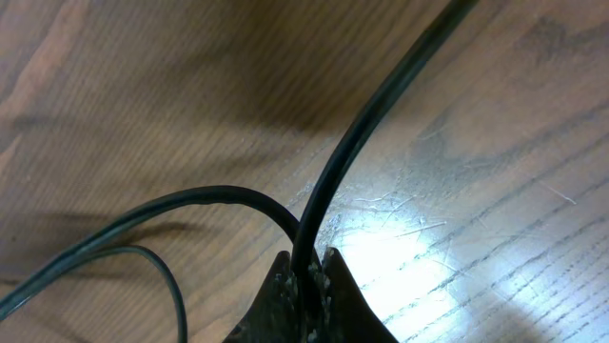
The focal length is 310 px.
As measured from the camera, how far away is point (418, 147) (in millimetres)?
160

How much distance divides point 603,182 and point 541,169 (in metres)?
0.028

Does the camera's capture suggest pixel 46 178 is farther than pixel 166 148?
Yes

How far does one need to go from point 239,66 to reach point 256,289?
0.135 meters

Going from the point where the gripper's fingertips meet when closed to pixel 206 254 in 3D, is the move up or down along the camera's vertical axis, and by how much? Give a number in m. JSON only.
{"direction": "down", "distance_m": 0.019}

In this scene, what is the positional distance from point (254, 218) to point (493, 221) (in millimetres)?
131

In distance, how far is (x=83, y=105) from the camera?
0.622ft

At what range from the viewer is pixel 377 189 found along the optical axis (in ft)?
0.553

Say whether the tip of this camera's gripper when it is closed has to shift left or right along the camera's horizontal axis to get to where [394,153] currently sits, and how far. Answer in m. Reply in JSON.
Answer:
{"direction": "right", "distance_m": 0.049}

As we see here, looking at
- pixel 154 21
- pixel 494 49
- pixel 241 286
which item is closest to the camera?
pixel 494 49

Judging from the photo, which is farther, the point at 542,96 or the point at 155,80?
the point at 155,80

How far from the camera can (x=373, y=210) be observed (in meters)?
0.171

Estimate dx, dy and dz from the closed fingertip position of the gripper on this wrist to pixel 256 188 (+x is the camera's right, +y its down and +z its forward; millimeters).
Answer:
(-26, -24, 86)

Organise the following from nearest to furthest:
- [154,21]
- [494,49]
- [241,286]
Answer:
[494,49], [154,21], [241,286]

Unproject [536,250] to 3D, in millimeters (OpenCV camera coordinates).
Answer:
(123, 42, 160)

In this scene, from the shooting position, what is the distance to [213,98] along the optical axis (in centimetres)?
17.4

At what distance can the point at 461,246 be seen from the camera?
16.7cm

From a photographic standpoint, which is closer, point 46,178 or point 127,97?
point 127,97

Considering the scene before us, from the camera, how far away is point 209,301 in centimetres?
20.3

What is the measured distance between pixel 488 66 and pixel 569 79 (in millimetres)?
36

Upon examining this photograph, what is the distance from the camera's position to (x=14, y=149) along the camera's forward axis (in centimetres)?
20.5

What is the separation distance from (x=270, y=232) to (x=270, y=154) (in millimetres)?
47

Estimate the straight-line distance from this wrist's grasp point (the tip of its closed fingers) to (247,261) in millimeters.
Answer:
105

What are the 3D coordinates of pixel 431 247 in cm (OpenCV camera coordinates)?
(7.2, 4.3, 17.0)

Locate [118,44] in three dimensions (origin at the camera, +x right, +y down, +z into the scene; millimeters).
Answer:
(-106, -73, 178)

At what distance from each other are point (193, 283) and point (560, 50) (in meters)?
0.238

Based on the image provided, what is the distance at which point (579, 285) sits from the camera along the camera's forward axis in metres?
0.160
